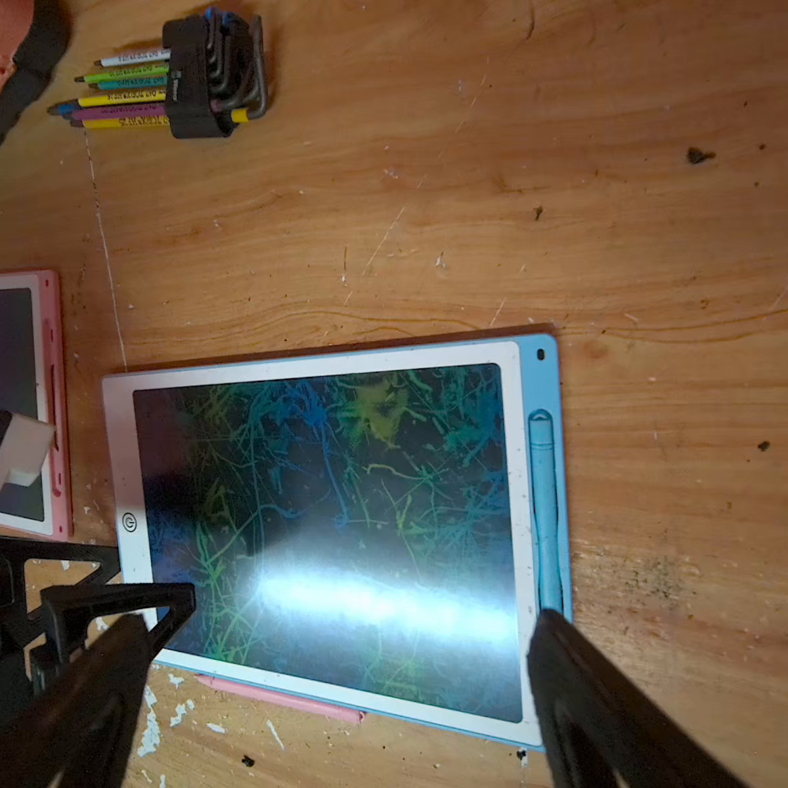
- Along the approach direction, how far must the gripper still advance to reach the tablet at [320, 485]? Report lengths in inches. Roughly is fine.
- 5 in.
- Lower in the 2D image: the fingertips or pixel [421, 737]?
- Pixel [421, 737] is lower in the 2D image.
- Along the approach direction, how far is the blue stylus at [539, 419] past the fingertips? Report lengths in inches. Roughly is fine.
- 4 in ahead.
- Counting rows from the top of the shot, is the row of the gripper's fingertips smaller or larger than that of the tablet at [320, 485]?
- The row number is larger for the gripper's fingertips.
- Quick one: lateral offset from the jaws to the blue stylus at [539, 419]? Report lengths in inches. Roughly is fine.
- Best guess: 3 in right.
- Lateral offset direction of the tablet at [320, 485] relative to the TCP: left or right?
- Left for the tablet at [320, 485].
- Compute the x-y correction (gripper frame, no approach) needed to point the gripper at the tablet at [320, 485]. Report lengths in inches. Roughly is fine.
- Move 1 in left and 3 in down.
